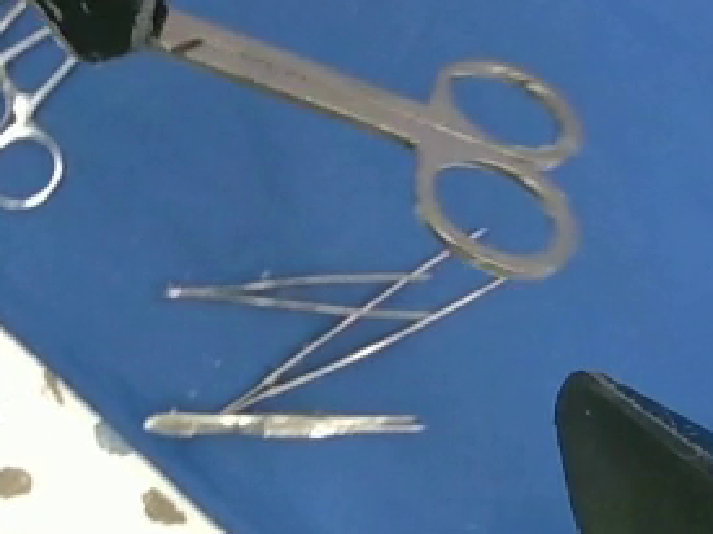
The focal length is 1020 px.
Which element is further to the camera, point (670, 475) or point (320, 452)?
point (320, 452)

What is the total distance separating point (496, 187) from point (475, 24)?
0.063 metres

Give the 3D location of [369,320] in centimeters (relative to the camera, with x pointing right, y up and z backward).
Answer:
(0.4, -2.0, -38.9)

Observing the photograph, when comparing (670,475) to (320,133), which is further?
(320,133)

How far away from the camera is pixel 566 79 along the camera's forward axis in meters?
0.400

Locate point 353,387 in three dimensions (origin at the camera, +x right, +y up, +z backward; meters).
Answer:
(-0.002, -0.046, -0.388)

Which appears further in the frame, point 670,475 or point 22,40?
point 22,40

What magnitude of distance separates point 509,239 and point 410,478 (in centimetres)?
9.9

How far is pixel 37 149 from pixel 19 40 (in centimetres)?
4.1

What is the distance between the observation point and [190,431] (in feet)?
1.219

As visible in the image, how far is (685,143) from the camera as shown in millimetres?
409

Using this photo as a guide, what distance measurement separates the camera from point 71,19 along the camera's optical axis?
15.7 centimetres

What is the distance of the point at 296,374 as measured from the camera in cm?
38.4

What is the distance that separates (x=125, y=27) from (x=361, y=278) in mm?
237

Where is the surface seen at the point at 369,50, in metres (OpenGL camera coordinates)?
(0.004, 0.082, -0.387)

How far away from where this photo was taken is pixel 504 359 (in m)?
0.398

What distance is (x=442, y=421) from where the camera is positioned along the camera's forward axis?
394 mm

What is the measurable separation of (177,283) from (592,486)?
0.262 meters

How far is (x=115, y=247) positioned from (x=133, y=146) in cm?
3.8

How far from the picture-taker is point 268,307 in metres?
0.383

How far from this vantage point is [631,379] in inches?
16.01
